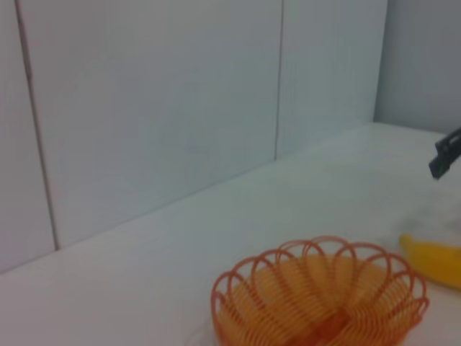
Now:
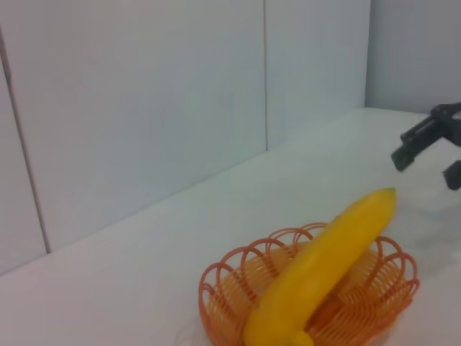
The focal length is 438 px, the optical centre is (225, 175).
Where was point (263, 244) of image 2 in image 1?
[273, 255]
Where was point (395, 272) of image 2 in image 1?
[404, 289]
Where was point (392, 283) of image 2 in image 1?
[400, 300]
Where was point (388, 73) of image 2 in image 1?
[399, 90]
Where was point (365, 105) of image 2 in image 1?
[374, 120]
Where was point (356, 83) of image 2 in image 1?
[367, 98]
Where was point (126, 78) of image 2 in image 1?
[144, 82]
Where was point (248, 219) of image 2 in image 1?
[256, 228]
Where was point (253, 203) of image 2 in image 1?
[261, 212]
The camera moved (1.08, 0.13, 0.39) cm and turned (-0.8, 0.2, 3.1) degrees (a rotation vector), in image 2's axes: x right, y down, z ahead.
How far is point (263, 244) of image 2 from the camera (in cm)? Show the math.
In image 1: (273, 255)
Lens distortion: small
With the camera's turn undone = (273, 255) rotated by (0.8, -0.2, -3.1) degrees = (275, 246)
Disparity in x = 275 - 263 = 12 px
Pixels from centre = 275 - 225 = 50 px
Depth = (focal length × move right - pixels from centre × move ahead) / disparity = (438 × 1.08 - 50 × 0.39) / 12 = (473.04 - 19.5) / 12 = 453.54 / 12 = 37.8 cm
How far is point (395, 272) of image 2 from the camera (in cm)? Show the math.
In image 1: (404, 289)
Lens distortion: small
With the camera's turn undone = (404, 289) rotated by (0.8, -0.2, -3.1) degrees = (407, 273)
Disparity in x = 407 - 395 = 12 px
Pixels from centre = 407 - 225 = 182 px
Depth = (focal length × move right - pixels from centre × move ahead) / disparity = (438 × 1.08 - 182 × 0.39) / 12 = (473.04 - 70.98) / 12 = 402.06 / 12 = 33.5 cm
